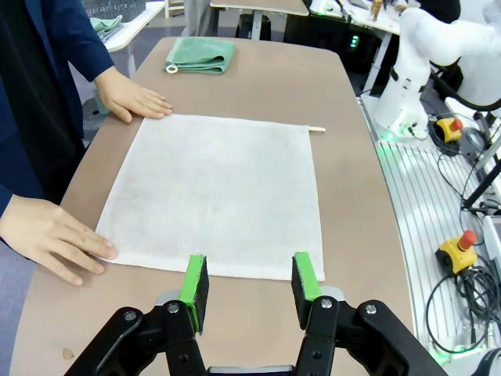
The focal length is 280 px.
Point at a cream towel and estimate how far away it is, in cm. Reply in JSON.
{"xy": [219, 188], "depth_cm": 47.6}
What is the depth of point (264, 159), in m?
0.52
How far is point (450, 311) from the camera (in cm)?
49.6
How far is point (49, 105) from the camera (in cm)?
42.0
